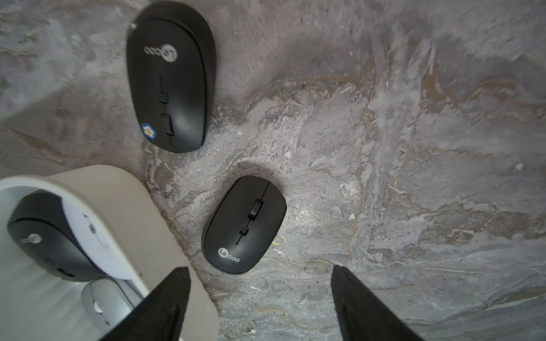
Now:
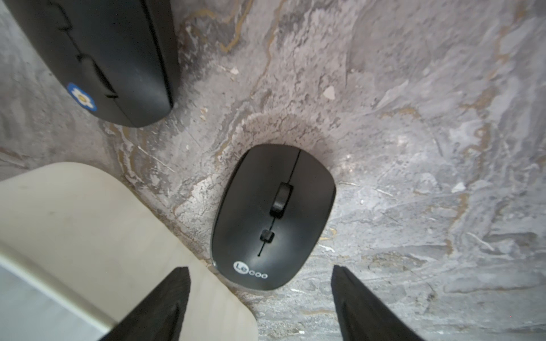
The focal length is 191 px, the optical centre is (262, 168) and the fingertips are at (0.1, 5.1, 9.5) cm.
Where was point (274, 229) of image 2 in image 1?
[248, 227]
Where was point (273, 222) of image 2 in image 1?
[249, 222]
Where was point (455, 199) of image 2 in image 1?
[351, 224]
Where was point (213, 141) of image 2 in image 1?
[217, 168]
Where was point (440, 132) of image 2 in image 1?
[341, 184]
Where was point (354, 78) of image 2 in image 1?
[300, 149]
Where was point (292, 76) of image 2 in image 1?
[270, 142]
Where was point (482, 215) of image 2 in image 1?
[365, 235]
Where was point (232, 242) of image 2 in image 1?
[220, 234]
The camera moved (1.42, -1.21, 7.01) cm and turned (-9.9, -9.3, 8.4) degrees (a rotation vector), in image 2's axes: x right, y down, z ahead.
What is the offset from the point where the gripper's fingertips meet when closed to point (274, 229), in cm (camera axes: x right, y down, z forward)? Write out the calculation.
Match in image 1: (248, 227)
Lens distortion: small
Corrected for the turn = (248, 227) rotated by (9.9, 9.3, -8.4) degrees = (285, 192)
Disparity in y = 192 - 229 = -37 px
Pixels from centre = 192 - 168 = 24 px
Depth = (focal length * move down - pixels from centre * move ahead) / disparity = (191 * (-1.21) - 24 * 7.01) / (-37) = (-231.11 - 168.24) / (-37) = -399.35 / (-37) = 10.8 cm
Right of the camera ≈ 0.7 cm
Down from the camera ≈ 3.2 cm
From the fingertips = (right, down, depth) - fingertips = (0.7, 3.2, 10.8) - (0.1, 5.1, 9.5) = (0.6, -1.9, 1.3) cm
Would closing now pinch that exact spot? no
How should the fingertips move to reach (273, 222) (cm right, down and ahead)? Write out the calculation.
Match in image 1: (249, 222)
Lens distortion: small
Corrected for the turn = (249, 222) rotated by (9.9, 9.3, -8.4) degrees = (285, 187)
Disparity in y = 187 - 222 = -35 px
Pixels from centre = 187 - 168 = 19 px
Depth = (focal length * move down - pixels from centre * move ahead) / disparity = (191 * (-1.21) - 19 * 7.01) / (-35) = (-231.11 - 133.19) / (-35) = -364.3 / (-35) = 10.4 cm
Right of the camera ≈ 0.6 cm
Down from the camera ≈ 2.7 cm
From the fingertips = (right, down, depth) - fingertips = (0.6, 2.7, 10.4) - (0.1, 5.1, 9.5) = (0.5, -2.4, 0.9) cm
Would closing now pinch that exact spot? no
